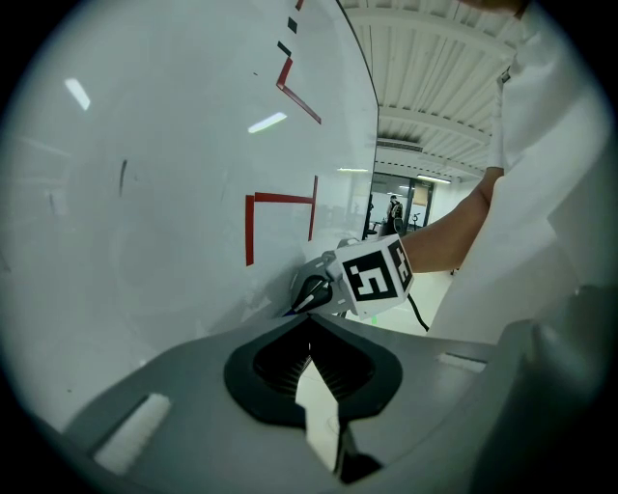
### Distance between point (303, 296) and point (195, 292) please
Answer in mm.
about 172mm

### Distance between point (292, 158) and point (397, 182) please
Answer in mm.
about 5641mm

### Distance between point (424, 205) and point (402, 151) please
Answer in mm.
about 2192mm

### how much behind point (220, 305) is point (397, 182)
Answer in mm.
about 4299mm

### Which of point (303, 296) and point (424, 205) is the camera farther from?
point (424, 205)

